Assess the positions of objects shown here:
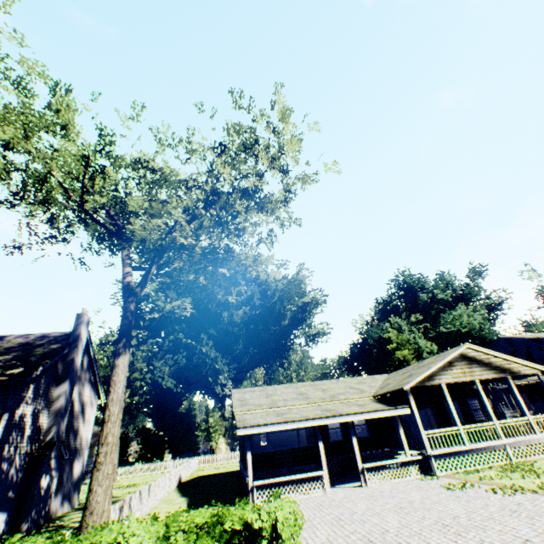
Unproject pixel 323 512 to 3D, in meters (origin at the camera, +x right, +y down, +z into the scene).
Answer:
(2.08, 9.73, 10.98)

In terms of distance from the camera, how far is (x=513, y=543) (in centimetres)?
672

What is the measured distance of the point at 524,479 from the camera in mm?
11953

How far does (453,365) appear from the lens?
18.2m

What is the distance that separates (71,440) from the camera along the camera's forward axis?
1908 cm

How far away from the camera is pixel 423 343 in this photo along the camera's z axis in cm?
4531

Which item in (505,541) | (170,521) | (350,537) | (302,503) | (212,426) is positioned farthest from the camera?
(212,426)

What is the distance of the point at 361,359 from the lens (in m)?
55.8

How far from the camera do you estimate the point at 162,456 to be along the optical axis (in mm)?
48938

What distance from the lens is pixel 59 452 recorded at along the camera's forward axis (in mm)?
16719

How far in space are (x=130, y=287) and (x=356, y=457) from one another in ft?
49.0

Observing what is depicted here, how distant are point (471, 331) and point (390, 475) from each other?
4210cm

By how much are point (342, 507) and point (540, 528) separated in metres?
6.64

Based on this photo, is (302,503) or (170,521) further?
(302,503)

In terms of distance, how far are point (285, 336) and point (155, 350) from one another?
23853 mm

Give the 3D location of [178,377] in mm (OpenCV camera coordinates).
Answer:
(-14870, 16754, 43062)

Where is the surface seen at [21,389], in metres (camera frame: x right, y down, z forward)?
(-13.41, 6.31, 14.57)

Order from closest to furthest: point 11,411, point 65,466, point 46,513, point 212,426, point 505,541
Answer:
1. point 505,541
2. point 11,411
3. point 46,513
4. point 65,466
5. point 212,426

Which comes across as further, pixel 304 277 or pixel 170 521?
pixel 304 277

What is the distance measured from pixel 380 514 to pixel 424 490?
3994mm

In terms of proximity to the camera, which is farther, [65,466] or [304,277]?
[304,277]

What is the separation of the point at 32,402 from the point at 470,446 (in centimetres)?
2506

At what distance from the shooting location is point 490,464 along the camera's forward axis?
50.6ft
